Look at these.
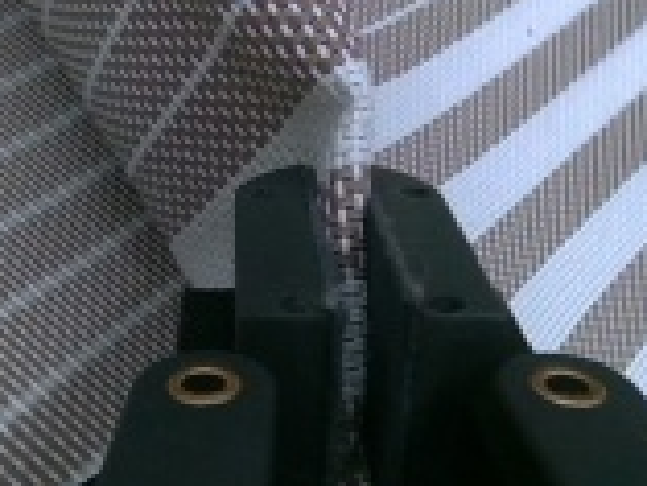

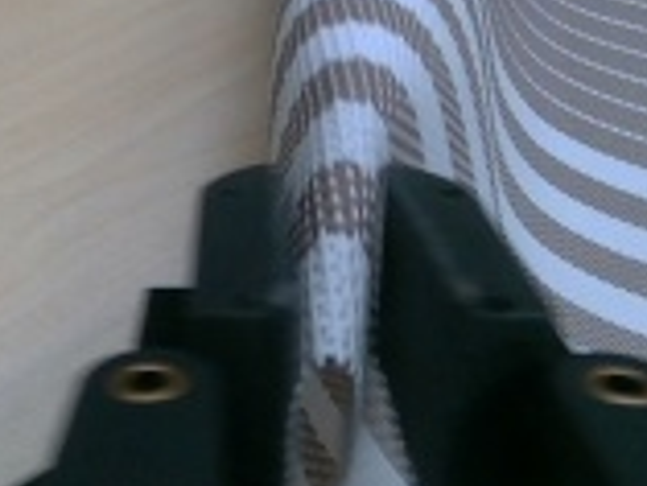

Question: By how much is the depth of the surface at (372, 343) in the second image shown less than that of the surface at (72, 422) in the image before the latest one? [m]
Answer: 0.026 m

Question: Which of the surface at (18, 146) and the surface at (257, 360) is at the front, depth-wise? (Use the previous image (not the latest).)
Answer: the surface at (257, 360)

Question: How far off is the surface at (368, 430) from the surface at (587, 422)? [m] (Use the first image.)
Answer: about 0.027 m

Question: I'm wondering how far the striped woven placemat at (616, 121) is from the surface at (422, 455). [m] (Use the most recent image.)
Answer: about 0.201 m

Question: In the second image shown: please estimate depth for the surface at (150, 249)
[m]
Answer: about 0.212 m

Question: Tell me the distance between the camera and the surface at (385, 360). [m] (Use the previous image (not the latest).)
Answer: about 0.088 m

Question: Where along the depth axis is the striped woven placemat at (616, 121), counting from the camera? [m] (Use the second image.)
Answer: about 0.267 m

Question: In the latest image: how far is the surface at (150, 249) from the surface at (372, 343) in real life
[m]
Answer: about 0.115 m

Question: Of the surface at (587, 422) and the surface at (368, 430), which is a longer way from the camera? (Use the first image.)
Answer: the surface at (368, 430)

